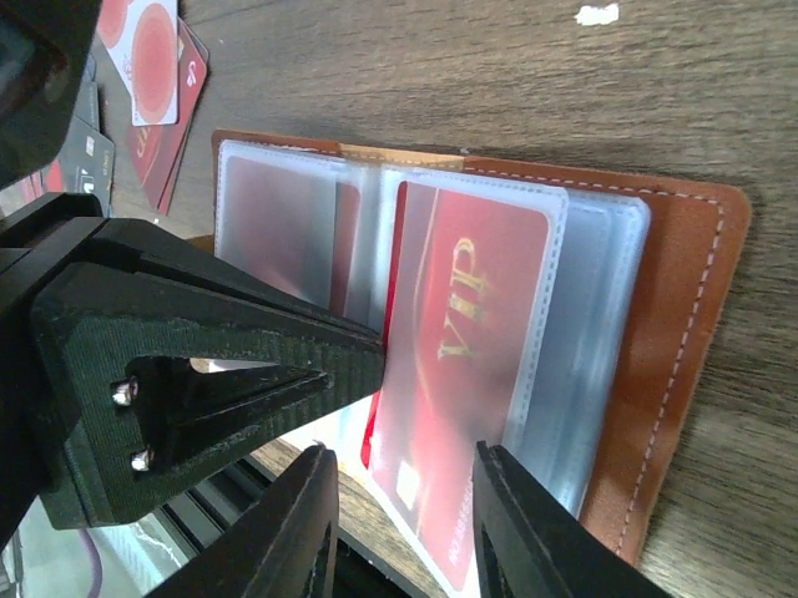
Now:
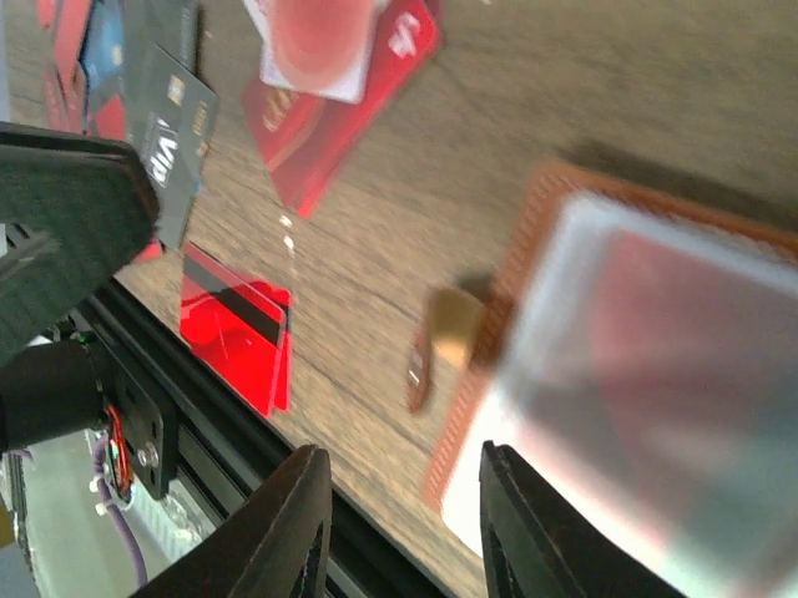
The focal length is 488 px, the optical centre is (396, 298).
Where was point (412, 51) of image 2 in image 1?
[195, 82]
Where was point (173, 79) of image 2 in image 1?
[88, 138]
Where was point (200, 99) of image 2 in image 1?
[104, 148]
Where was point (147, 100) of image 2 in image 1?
[74, 158]
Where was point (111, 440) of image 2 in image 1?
hidden
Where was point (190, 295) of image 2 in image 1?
hidden
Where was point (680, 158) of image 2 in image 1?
[305, 108]
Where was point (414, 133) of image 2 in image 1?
[205, 135]
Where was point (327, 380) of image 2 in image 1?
hidden
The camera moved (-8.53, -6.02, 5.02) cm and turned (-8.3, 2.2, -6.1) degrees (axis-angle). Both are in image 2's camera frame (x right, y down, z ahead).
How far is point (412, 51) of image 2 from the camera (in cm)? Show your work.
Match in image 1: (195, 82)
Lens distortion: small
With the camera's turn undone = (195, 82) rotated by (8.3, -2.2, 6.1) degrees = (185, -38)
Parallax in x = 185 - 412 = -227 px
Pixels from centre = 185 - 396 = -211 px
Depth = (focal length * move right - pixels from centre * move ahead) / parallax = (488 * (-8.53) - (-211) * 5.02) / (-227) = (-4162.64 - (-1059.22)) / (-227) = -3103.42 / (-227) = 13.7 cm
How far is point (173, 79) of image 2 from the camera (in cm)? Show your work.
Match in image 1: (88, 138)
Lens distortion: small
With the camera's turn undone = (88, 138) rotated by (8.3, -2.2, 6.1) degrees = (64, 13)
Parallax in x = 64 - 173 = -109 px
Pixels from centre = 64 - 396 = -332 px
Depth = (focal length * move right - pixels from centre * move ahead) / parallax = (488 * (-8.53) - (-332) * 5.02) / (-109) = (-4162.64 - (-1666.64)) / (-109) = -2496 / (-109) = 22.9 cm
